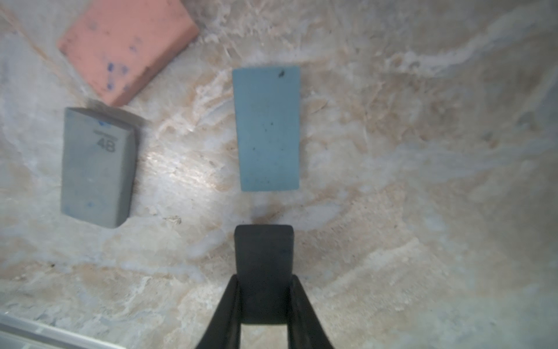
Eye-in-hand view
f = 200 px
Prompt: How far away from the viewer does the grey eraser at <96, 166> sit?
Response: 0.081 meters

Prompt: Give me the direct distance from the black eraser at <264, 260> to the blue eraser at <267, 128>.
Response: 0.050 meters

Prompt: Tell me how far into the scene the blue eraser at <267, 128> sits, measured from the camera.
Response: 0.076 meters

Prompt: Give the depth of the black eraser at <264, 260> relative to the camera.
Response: 0.081 meters

